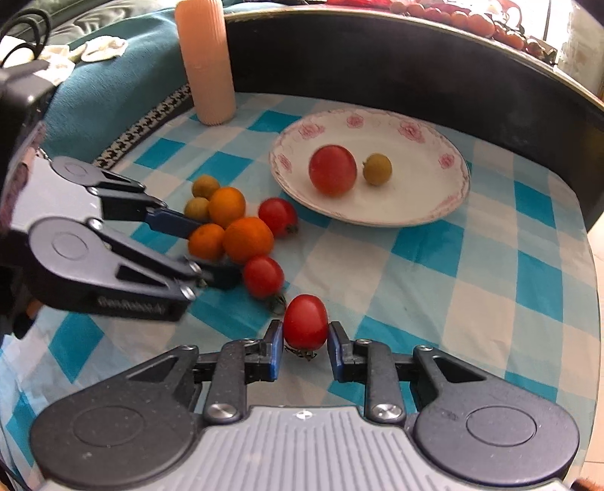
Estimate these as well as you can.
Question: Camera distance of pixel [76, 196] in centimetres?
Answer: Approx. 11.8 cm

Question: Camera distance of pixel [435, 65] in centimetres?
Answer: Approx. 24.5 cm

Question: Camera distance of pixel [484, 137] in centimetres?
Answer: Approx. 28.4 cm

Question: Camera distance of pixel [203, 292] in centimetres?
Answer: Approx. 20.2 cm

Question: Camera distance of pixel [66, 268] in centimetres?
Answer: Approx. 8.0 cm

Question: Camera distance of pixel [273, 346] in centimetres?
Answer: Approx. 10.7 cm

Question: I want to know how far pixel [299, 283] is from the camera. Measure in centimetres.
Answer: Approx. 20.3 cm

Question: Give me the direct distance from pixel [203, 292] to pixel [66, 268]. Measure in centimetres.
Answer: Approx. 12.4 cm

